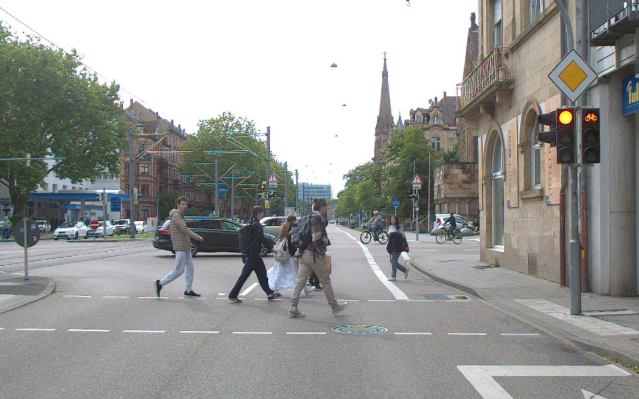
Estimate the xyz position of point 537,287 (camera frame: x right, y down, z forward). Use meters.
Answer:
(4.42, 1.70, 14.45)

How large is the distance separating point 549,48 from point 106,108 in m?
67.7

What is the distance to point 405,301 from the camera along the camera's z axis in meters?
13.0

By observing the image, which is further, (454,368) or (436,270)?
(436,270)

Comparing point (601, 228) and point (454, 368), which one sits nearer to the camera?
point (454, 368)

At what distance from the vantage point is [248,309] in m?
11.7

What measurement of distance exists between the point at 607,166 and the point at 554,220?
2.36 metres

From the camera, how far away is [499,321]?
10501mm

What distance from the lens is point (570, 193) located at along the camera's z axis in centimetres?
1448

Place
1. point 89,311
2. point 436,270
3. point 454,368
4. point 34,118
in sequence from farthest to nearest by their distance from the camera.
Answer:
point 34,118
point 436,270
point 89,311
point 454,368

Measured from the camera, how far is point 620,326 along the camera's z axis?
31.8ft

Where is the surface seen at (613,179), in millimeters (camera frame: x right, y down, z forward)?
(5447, -348, 13180)

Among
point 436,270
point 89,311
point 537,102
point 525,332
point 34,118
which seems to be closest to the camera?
point 525,332

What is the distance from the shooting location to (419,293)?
14.7m

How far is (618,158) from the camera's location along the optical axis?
43.3ft

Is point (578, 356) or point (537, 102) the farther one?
point (537, 102)

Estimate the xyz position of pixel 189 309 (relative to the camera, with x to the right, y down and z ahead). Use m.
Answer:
(-2.09, 1.68, 11.64)

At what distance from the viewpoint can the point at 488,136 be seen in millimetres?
21664

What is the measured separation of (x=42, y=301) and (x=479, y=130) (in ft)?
49.3

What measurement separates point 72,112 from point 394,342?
6925cm

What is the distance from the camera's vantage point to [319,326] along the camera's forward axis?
9862 mm

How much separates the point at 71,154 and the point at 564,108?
70270 mm

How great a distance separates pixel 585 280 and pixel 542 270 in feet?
8.57
